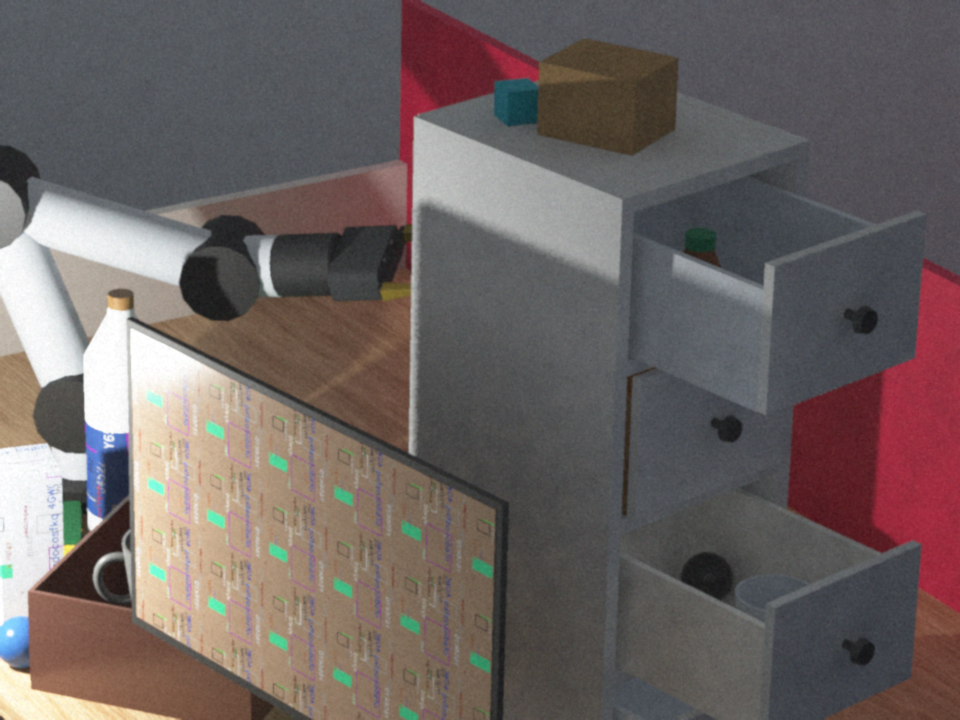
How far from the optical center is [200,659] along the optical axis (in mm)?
3676

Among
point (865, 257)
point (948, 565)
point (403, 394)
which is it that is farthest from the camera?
point (403, 394)

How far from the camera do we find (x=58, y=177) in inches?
285.31

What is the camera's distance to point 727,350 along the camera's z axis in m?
3.304

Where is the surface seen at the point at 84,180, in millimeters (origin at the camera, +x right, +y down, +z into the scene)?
(-804, -365, 7211)

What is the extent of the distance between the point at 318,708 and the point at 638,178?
629 mm

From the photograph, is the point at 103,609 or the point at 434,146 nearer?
the point at 434,146

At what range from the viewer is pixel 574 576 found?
3.515m

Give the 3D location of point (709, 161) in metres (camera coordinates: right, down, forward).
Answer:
(0.221, -0.191, 3.420)

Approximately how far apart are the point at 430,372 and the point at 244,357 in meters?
1.123

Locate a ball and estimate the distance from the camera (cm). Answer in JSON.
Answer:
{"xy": [15, 642], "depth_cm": 386.8}

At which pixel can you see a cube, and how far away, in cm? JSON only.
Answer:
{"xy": [516, 101], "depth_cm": 349.0}

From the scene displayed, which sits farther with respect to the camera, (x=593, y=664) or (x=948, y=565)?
(x=948, y=565)

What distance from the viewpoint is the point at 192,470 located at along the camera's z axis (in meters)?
3.597

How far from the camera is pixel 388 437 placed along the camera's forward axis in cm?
447.4

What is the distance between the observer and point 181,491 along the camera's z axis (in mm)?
3621

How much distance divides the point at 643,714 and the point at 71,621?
2.037ft

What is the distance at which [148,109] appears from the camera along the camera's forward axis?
7.056 metres

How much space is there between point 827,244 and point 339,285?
0.997m
